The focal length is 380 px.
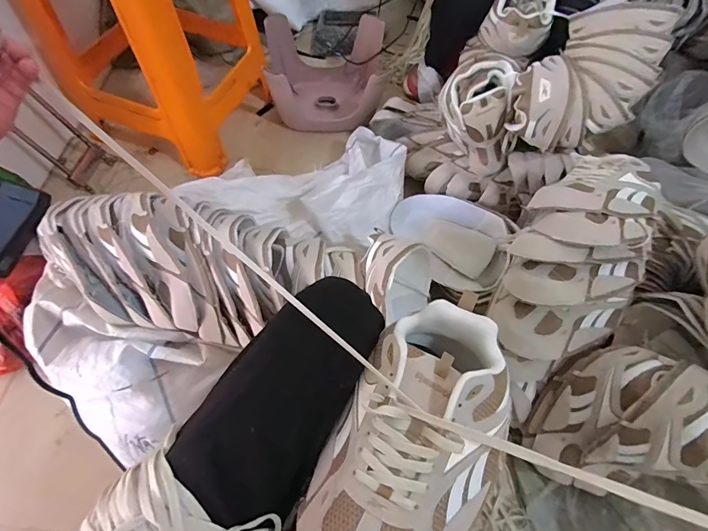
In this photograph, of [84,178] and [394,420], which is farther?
[84,178]

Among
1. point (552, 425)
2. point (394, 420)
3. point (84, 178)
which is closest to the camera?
point (394, 420)

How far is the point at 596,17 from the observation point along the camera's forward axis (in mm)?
679

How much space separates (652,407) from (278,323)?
482mm

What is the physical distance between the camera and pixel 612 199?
0.558 metres

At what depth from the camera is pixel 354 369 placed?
34.9 centimetres

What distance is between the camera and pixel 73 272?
1.912 feet

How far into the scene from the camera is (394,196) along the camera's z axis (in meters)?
0.806

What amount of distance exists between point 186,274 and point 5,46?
336mm

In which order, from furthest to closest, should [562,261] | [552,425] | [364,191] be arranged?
[364,191] > [552,425] > [562,261]

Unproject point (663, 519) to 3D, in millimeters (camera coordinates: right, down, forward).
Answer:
(439, 360, 535)

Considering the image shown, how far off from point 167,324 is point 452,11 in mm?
914

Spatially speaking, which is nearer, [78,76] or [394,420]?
[394,420]

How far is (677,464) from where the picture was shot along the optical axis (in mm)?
470

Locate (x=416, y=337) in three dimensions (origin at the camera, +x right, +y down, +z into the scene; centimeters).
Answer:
(7.0, 8.1, 42.3)

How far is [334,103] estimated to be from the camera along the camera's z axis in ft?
3.475

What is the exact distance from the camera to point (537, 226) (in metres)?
0.570

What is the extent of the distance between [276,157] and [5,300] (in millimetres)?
626

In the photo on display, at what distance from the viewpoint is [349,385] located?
34.9 cm

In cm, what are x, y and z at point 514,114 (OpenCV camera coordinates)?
(30.2, -28.5, 71.4)

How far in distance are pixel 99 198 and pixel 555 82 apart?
2.513ft

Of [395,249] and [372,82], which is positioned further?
[372,82]

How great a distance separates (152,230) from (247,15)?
0.615 m
